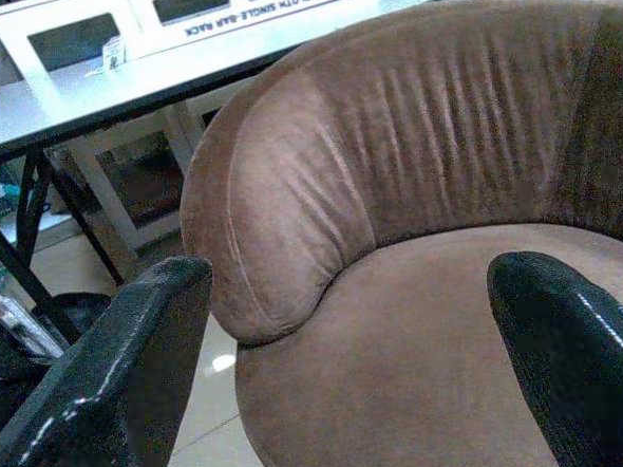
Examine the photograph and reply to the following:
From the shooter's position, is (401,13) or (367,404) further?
(401,13)

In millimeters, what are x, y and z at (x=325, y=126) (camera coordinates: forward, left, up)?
(707, -23, 175)

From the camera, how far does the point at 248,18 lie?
3.574 ft

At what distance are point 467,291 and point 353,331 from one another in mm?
179

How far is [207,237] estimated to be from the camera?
58.6 cm

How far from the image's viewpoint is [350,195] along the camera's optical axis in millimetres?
732

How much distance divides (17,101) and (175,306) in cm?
110.8

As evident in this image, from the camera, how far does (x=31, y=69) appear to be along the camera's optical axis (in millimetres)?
1241

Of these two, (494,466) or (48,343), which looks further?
(48,343)

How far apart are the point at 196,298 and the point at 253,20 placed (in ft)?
3.759

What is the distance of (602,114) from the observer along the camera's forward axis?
642mm

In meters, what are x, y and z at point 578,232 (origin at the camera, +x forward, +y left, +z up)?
(0.722, -0.449, 0.001)

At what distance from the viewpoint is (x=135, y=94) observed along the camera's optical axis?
28.86 inches

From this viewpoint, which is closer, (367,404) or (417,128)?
(367,404)

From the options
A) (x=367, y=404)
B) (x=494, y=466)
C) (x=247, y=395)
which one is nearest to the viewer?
(x=494, y=466)

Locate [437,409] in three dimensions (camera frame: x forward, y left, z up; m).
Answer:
(0.496, -0.145, -0.203)

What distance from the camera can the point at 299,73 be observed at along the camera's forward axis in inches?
28.22

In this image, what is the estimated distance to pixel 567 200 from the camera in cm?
71.8

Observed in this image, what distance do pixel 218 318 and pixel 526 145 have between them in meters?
0.561

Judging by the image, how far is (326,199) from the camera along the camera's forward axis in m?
0.706

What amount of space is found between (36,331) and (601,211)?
1.225 metres

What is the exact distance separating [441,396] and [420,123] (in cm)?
43.4

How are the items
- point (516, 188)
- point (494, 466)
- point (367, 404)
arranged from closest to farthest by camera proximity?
point (494, 466)
point (367, 404)
point (516, 188)
